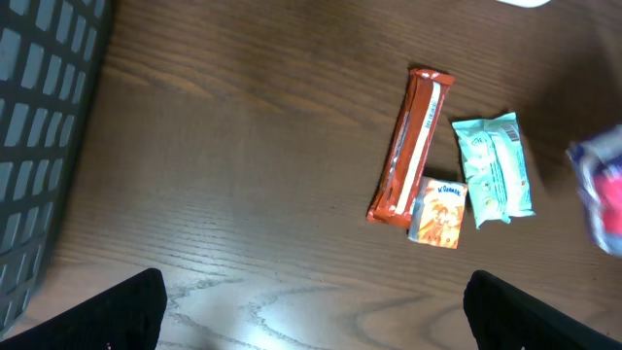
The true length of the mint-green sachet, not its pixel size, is 116 millimetres.
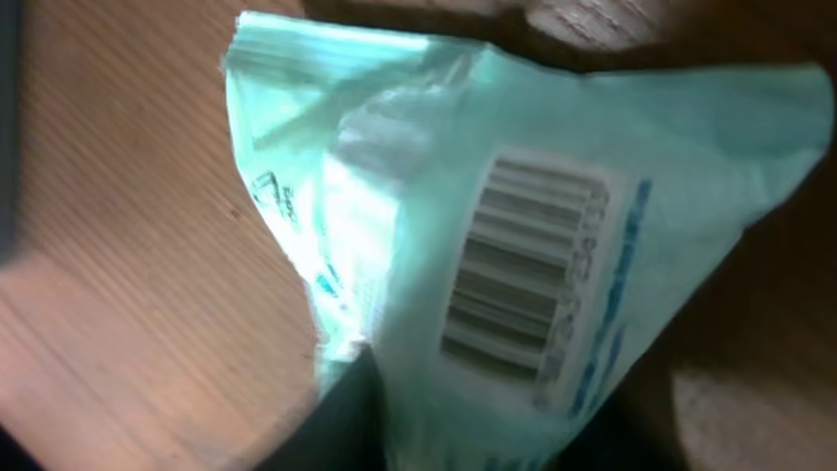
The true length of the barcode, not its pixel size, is 28 millimetres.
